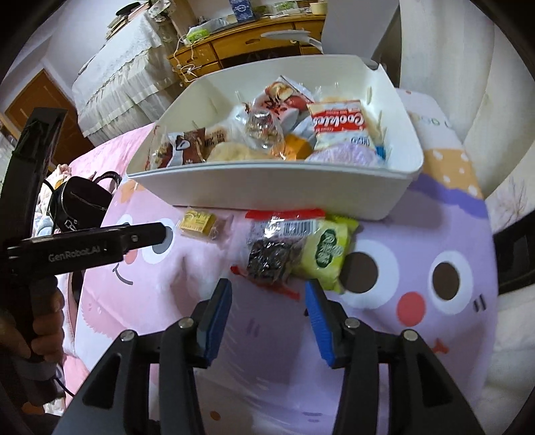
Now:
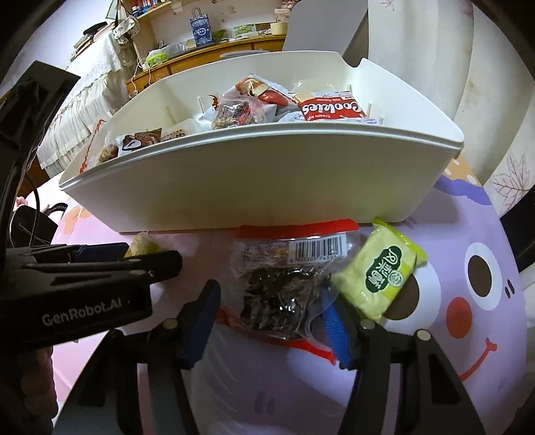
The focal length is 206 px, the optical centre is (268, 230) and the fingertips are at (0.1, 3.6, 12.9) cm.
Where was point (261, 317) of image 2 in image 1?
[258, 270]
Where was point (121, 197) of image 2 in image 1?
[176, 187]
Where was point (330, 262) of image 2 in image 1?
[303, 238]
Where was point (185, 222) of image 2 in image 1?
[219, 203]
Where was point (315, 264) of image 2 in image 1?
[293, 239]
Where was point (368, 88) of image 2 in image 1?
[379, 98]
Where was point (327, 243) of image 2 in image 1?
[304, 225]
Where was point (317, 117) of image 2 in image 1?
[322, 131]
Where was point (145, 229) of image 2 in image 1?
[191, 205]
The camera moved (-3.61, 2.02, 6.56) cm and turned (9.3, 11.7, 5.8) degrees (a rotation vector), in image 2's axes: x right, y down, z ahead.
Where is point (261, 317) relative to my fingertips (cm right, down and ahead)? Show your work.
Same point in image 1: (258, 270)
Lens distortion: small
Corrected for the turn = (258, 270) rotated by (-9.3, -11.7, -5.8) degrees = (220, 311)
Shift in x = 220 − 261 = -41 px
Pixels from centre = 220 − 268 = -48 px
Depth = (focal length × move right − pixels from centre × move ahead) / shift = (206 × (-3.61) − (-48) × 6.56) / (-41) = (-743.66 − (-314.88)) / (-41) = -428.78 / (-41) = 10.5 cm
Right of the camera ≈ -0.4 cm
Down from the camera ≈ 4.7 cm
Offset = (right, down, depth) − fingertips = (-0.4, 4.7, 10.5) − (0.1, 3.6, 12.9) = (-0.5, 1.1, -2.4) cm
Is that point where the fingertips would close? maybe
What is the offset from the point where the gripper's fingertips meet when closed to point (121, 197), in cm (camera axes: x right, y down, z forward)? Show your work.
Same point in image 1: (176, 187)
Lens distortion: too large to triangulate
Depth ≈ 11.9 cm
Right of the camera ≈ -10.6 cm
Down from the camera ≈ -2.4 cm
Offset = (right, down, depth) − fingertips = (-10.6, -2.4, 11.9) − (0.1, 3.6, 12.9) = (-10.7, -6.0, -1.0) cm
Is that point where the fingertips would close? no
